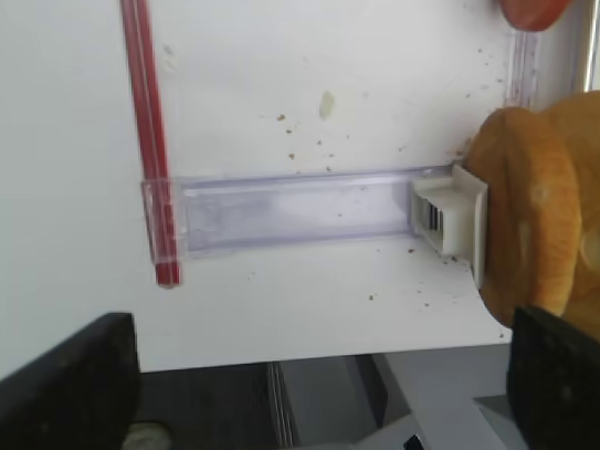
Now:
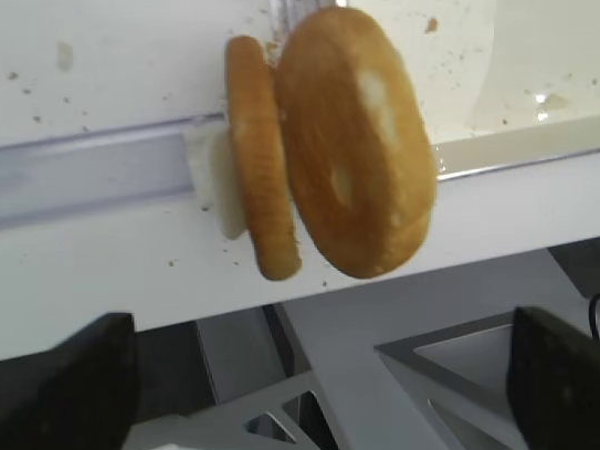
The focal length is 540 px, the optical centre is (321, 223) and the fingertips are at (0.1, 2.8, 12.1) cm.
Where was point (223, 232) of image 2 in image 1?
[477, 283]
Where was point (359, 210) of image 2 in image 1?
out of view
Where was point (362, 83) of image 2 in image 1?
out of view
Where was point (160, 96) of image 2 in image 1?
[397, 147]
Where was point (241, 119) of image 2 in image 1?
[544, 187]
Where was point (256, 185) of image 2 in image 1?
[555, 247]
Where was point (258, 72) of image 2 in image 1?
[557, 146]
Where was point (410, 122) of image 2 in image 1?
out of view
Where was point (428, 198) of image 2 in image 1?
out of view
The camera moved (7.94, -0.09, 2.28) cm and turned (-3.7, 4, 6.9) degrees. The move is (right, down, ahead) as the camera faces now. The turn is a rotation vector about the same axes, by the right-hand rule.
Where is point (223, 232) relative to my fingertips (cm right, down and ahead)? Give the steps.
Same point in image 1: (477, 283)
Lens distortion: small
Without the rotation = (477, 283) rotated by (3.7, -4, -6.9) degrees = (440, 231)
Disparity in x = 440 - 223 = 217 px
Pixels from centre = 440 - 321 = 119 px
Depth = (focal length × move right - pixels from centre × move ahead) / disparity = (540 × 7.94 - 119 × 2.28) / 217 = (4287.6 - 271.32) / 217 = 4016.28 / 217 = 18.5 cm
Right of the camera = (x - centre x) × depth / focal length = (223 - 321) × 18.5 / 540 = -3.4 cm
Down from the camera = (y - centre y) × depth / focal length = (232 - 223) × 18.5 / 540 = 0.3 cm
Offset = (right, down, depth) - fingertips = (-3.4, 0.3, 18.5) - (0.1, 2.8, 12.1) = (-3.5, -2.5, 6.4) cm
Is that point where the fingertips would close? no
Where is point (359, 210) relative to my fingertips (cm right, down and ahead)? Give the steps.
Same point in image 1: out of view, so can't triangulate
Depth ≈ 17.8 cm
Right of the camera = (x - centre x) × depth / focal length = (359 - 321) × 17.8 / 540 = 1.3 cm
Down from the camera = (y - centre y) × depth / focal length = (210 - 223) × 17.8 / 540 = -0.4 cm
Offset = (right, down, depth) - fingertips = (1.3, -0.4, 17.8) - (0.1, 2.8, 12.1) = (1.2, -3.2, 5.7) cm
Is that point where the fingertips would close? no
